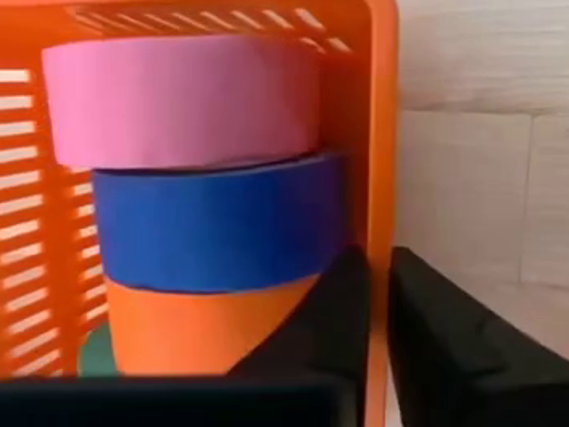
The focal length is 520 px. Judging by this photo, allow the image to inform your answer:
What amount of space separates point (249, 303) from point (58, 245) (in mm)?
72

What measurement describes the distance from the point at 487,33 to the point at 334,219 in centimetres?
6.5

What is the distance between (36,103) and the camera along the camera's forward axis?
14.7 cm

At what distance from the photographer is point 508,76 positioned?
131mm

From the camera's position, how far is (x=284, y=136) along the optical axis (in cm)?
11.4

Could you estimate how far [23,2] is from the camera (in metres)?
0.109

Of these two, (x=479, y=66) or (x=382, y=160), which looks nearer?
(x=382, y=160)

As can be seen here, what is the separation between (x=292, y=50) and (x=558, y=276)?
0.310 feet

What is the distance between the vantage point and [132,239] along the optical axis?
113mm

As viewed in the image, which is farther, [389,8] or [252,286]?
[252,286]

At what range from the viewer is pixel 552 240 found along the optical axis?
0.450 ft

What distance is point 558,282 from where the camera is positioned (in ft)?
0.456

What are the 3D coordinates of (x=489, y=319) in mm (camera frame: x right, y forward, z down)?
(29, 71, 15)

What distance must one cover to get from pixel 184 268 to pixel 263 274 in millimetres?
16

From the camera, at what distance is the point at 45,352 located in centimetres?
15.5

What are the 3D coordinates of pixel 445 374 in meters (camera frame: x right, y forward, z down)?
(0.020, 0.066, 0.020)

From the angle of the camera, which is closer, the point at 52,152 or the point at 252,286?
the point at 252,286

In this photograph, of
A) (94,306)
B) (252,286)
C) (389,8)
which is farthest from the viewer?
(94,306)

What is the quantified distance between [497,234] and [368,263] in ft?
0.213

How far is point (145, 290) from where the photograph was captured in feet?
0.377

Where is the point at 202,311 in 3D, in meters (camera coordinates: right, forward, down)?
(-0.017, 0.113, 0.020)

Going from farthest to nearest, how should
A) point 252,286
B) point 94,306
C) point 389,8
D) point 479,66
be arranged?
point 94,306
point 479,66
point 252,286
point 389,8

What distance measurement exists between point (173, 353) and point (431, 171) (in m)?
0.082
